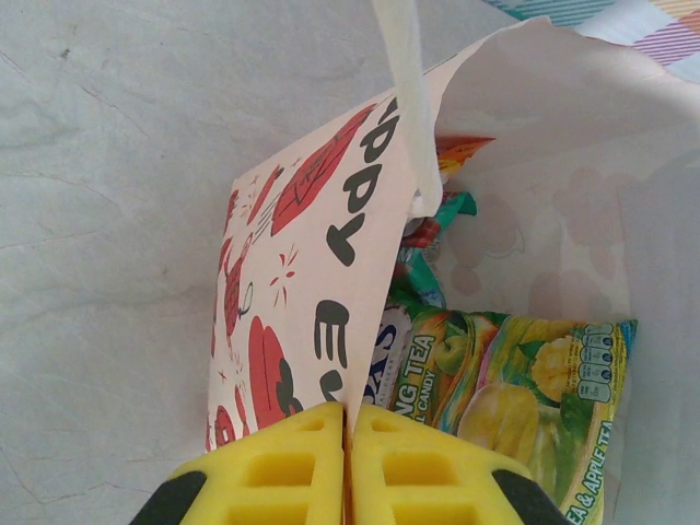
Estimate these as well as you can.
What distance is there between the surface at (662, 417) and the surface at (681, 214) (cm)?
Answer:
approx. 9.1 cm
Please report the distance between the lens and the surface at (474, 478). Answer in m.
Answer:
approx. 0.061 m
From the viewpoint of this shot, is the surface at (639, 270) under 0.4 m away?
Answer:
yes
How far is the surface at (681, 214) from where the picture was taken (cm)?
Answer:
approx. 18.0 cm
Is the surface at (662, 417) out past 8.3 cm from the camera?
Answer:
yes
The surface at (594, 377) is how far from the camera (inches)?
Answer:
approx. 7.6 in
